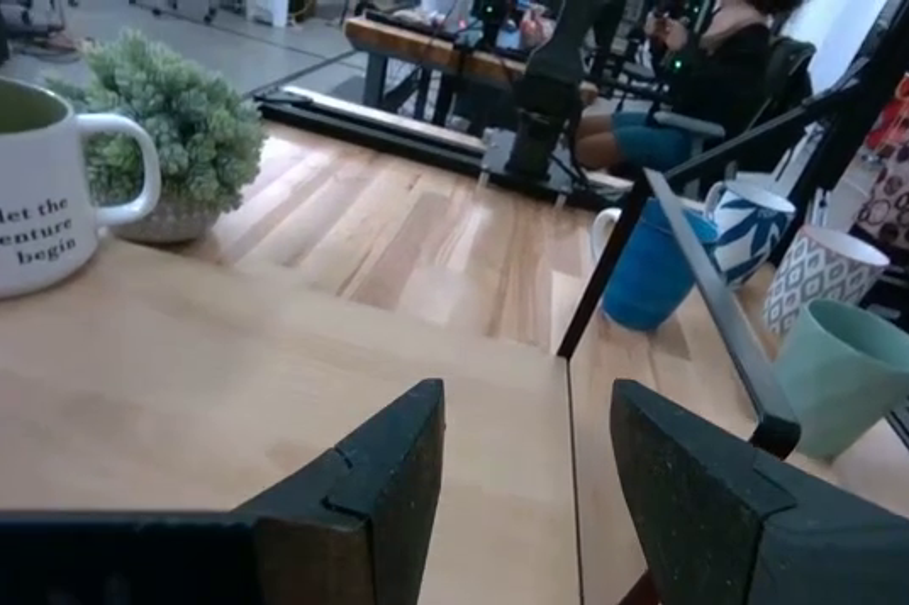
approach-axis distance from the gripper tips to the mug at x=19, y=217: 0.166 m
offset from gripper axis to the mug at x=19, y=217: left by 0.237 m, then up by 0.007 m
